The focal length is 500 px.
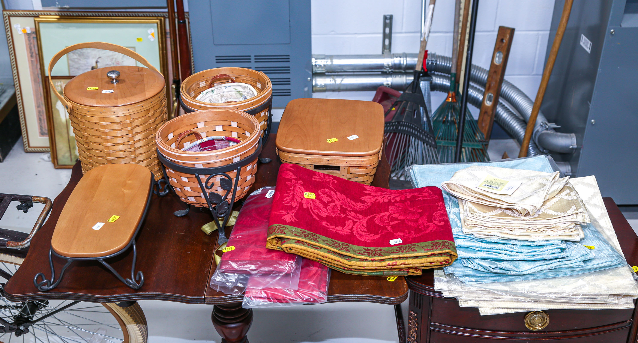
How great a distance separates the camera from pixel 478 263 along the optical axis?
118 centimetres

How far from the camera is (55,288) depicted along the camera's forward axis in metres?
1.15

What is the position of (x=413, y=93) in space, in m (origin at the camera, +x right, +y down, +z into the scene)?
(0.47, -0.39, 2.53)

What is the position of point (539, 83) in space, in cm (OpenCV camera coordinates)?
(138, -55, 315)

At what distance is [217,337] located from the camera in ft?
6.75

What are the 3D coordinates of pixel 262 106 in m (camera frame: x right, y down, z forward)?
(-0.16, -0.18, 1.42)

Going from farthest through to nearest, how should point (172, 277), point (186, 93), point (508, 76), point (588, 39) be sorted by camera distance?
point (508, 76) > point (588, 39) > point (186, 93) > point (172, 277)

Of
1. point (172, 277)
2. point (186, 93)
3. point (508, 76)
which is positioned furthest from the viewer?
point (508, 76)

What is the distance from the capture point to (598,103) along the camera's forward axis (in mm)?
2480

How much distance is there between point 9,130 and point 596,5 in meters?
3.51

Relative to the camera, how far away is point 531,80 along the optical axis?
10.6ft

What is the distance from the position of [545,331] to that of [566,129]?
1.81 metres

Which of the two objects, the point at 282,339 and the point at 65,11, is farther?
the point at 65,11

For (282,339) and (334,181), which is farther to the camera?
(282,339)

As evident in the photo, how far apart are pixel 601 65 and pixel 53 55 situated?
117 inches

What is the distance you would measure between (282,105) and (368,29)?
0.69 meters

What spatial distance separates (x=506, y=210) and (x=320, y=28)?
2062 mm

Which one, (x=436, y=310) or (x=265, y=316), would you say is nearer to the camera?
(x=436, y=310)

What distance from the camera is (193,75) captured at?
152 centimetres

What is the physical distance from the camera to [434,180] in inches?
58.9

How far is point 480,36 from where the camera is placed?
3.06 m

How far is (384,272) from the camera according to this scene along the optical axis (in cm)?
117

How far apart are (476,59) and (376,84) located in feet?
2.20
